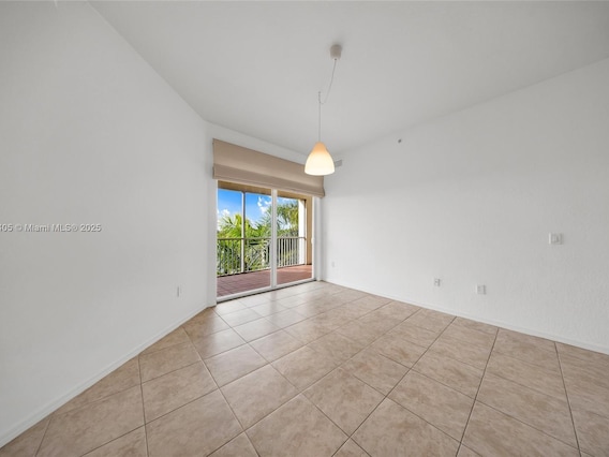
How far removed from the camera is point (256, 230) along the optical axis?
18.2ft

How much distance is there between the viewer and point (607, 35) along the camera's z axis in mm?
1719

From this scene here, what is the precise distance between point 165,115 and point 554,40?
381 centimetres

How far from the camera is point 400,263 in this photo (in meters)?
3.39

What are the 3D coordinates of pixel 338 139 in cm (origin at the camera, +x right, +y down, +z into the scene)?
(63, -164, 380)

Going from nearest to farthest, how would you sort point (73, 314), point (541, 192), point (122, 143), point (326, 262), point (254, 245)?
point (73, 314) → point (122, 143) → point (541, 192) → point (326, 262) → point (254, 245)

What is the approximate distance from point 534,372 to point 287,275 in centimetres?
427

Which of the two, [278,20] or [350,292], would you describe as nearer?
[278,20]

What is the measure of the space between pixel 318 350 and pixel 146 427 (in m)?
1.35

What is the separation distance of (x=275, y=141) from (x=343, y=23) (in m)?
2.34

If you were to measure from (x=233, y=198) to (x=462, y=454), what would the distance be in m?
5.48

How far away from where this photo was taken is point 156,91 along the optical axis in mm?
2203

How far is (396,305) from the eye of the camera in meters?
3.22

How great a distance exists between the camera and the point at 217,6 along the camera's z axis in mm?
1544

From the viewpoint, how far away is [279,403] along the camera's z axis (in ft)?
4.64

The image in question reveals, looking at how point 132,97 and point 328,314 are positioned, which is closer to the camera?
point 132,97

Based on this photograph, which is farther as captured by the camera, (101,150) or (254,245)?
(254,245)

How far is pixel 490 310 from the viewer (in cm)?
255

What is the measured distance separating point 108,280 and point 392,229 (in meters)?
3.62

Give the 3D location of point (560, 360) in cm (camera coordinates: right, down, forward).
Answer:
(233, 120, 184)

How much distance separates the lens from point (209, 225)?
3192mm

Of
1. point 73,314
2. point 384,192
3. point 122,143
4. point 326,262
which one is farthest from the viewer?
point 326,262

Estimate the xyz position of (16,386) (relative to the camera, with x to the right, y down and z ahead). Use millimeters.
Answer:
(-1665, 916, 1214)
